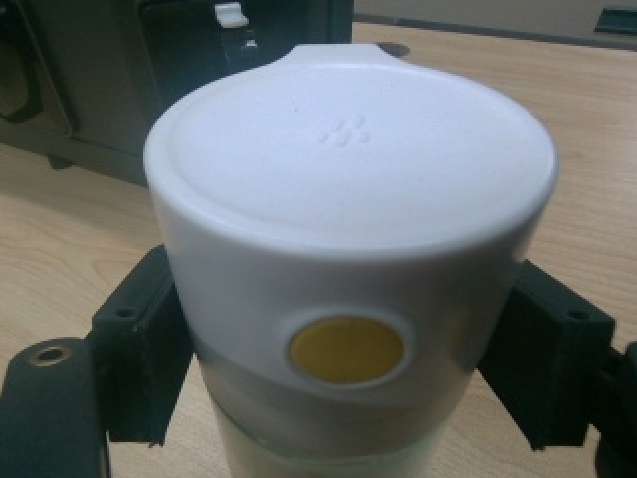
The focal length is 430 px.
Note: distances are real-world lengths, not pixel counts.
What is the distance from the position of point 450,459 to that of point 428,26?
5.377 ft

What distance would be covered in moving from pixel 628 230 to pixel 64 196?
0.992 ft

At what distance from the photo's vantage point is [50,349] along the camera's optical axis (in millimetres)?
64

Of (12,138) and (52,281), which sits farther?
(12,138)

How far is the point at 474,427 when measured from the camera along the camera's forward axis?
0.147m

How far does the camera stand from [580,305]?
0.237 ft

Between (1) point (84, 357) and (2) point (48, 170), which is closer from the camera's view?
(1) point (84, 357)

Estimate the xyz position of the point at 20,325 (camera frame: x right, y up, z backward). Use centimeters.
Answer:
(-12.7, -3.7, -17.6)

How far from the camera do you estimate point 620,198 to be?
23.9cm

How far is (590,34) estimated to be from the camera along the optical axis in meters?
1.263

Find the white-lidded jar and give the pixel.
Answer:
(349, 299)

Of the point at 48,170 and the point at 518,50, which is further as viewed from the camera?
the point at 518,50

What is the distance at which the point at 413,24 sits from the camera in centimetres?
148.7

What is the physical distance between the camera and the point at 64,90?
218 mm

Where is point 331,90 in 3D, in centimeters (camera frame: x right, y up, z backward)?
(0.2, 2.5, -7.4)

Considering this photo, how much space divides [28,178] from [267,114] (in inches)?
10.24

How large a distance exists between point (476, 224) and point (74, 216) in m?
0.237

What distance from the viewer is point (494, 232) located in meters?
0.051
